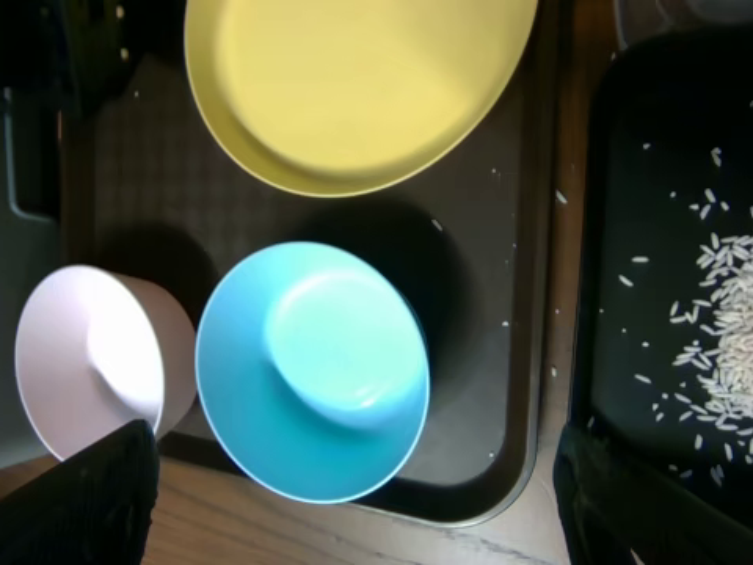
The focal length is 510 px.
the blue bowl grip opening (cm) = 11
camera proximity the black tray near (680, 87) vs the blue bowl = black tray
